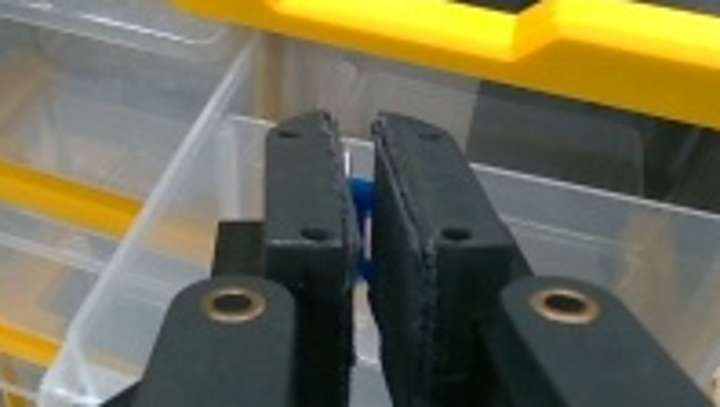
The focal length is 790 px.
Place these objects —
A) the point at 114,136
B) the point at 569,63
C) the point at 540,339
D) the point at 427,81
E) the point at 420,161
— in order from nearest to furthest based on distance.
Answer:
1. the point at 540,339
2. the point at 420,161
3. the point at 569,63
4. the point at 427,81
5. the point at 114,136

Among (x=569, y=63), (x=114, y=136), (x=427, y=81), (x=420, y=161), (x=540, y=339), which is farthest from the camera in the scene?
(x=114, y=136)

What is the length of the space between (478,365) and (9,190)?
0.713 ft

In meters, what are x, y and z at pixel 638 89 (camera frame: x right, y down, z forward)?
(0.056, -0.023, 0.163)

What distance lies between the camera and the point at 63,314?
0.997ft

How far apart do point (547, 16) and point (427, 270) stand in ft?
0.338

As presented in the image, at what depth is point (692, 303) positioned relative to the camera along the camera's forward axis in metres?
0.172

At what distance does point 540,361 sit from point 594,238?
4.18 inches

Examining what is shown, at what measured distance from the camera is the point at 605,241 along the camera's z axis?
0.167 m

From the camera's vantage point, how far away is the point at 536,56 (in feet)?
0.540

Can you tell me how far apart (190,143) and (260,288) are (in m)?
0.086

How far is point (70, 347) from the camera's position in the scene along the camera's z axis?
0.096 metres

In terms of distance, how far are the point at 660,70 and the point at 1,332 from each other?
0.274 meters

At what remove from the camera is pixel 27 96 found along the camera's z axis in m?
0.233

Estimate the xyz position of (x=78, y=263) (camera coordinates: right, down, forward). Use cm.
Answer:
(-9.5, 2.0, 26.1)

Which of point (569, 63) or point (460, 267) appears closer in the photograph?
point (460, 267)

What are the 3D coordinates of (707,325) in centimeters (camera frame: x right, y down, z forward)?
(7.2, 2.5, 17.4)

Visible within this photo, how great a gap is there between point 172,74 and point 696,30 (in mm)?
127

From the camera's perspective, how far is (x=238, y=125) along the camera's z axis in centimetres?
16.8

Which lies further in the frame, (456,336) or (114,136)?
(114,136)

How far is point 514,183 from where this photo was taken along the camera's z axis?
163mm

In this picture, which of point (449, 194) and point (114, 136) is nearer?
point (449, 194)

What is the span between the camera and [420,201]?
0.285 feet
